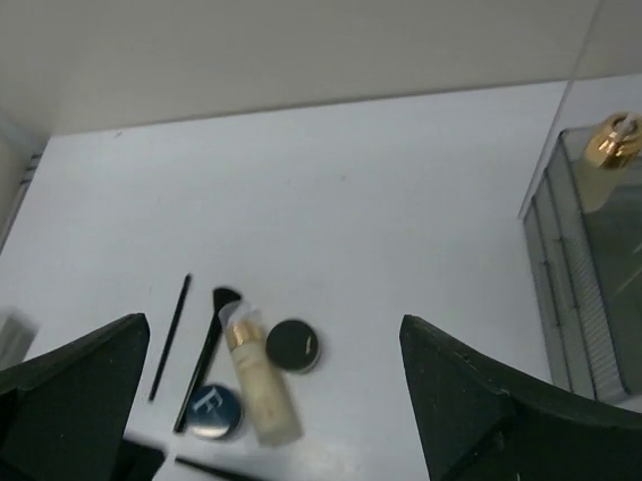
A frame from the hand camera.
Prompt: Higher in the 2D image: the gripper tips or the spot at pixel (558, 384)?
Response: the gripper tips

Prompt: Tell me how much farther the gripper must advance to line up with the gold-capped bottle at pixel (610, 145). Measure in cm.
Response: 21.8

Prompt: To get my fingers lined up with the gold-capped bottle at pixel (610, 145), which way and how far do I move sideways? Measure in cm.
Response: right by 25.8

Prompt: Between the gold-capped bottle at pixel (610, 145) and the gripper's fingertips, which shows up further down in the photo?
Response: the gripper's fingertips

